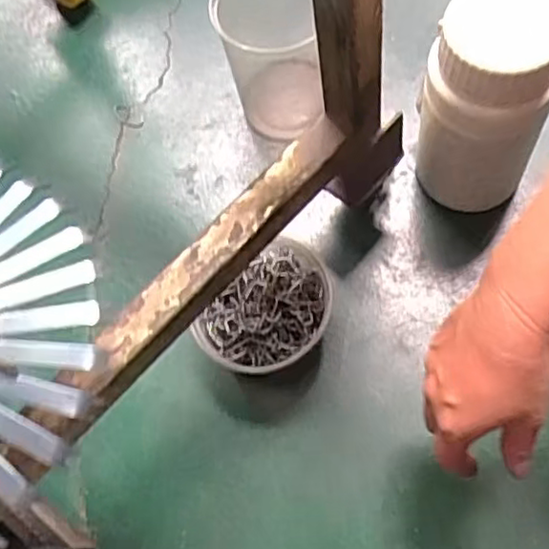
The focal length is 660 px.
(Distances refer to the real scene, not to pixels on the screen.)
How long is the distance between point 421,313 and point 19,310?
1.166 feet

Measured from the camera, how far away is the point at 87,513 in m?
0.549

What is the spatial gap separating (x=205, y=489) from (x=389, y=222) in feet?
0.921

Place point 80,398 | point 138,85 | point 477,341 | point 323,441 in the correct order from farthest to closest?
1. point 138,85
2. point 323,441
3. point 477,341
4. point 80,398

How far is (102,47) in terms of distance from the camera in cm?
70.9

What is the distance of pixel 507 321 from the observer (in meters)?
0.324

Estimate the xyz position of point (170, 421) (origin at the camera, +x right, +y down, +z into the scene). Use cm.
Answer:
(-8.5, 12.1, 56.0)

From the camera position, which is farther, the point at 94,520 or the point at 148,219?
the point at 148,219

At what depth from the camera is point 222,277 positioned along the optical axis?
1.415 ft

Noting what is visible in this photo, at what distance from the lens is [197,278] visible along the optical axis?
427mm

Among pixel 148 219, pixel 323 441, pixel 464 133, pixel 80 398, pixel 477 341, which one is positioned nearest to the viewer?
pixel 80 398

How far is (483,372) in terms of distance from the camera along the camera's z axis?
34.2 cm

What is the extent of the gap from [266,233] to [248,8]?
0.250m

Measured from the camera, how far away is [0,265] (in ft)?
1.029

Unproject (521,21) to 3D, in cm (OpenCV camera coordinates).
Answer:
(16.7, -17.1, 42.6)

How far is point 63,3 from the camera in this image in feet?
2.393

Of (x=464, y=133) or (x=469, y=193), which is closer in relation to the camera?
(x=464, y=133)

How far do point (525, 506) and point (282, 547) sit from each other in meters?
0.189

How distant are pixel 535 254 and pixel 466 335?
62mm

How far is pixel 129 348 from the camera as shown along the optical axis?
0.416 meters

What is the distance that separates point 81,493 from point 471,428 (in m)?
0.341

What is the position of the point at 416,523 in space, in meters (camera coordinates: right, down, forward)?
(0.110, 0.191, 0.510)
